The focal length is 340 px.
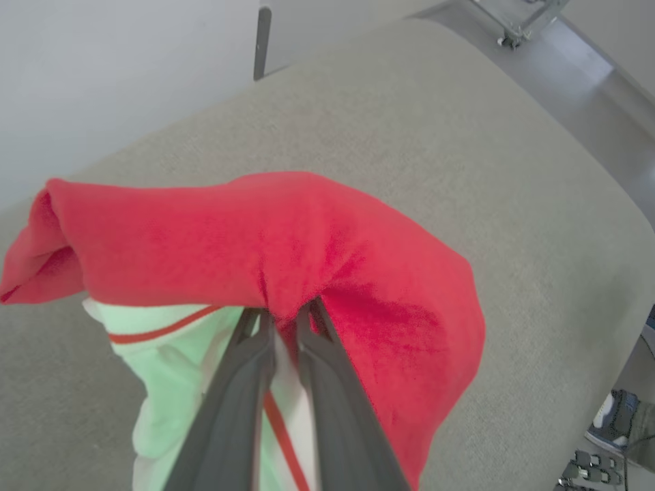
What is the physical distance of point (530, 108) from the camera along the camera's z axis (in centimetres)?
48.2

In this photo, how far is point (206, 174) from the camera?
299 millimetres

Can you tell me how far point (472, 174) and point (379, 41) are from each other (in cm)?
22.2

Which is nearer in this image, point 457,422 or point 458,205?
point 457,422

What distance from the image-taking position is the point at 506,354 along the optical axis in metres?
0.32

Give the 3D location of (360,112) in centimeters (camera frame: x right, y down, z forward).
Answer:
(3.6, -14.9, 38.0)

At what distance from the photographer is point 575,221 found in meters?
0.41

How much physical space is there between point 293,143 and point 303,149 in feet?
0.04

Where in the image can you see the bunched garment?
(263, 231)

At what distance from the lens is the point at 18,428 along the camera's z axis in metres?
0.20

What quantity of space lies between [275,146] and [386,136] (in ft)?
0.41

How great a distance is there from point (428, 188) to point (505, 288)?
0.395 ft

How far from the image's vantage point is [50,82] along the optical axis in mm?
320

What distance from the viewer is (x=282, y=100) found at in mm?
361

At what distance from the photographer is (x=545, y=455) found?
1.019 feet

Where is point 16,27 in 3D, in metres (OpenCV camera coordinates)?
(-0.281, -0.198, 0.258)

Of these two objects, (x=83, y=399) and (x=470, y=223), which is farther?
(x=470, y=223)
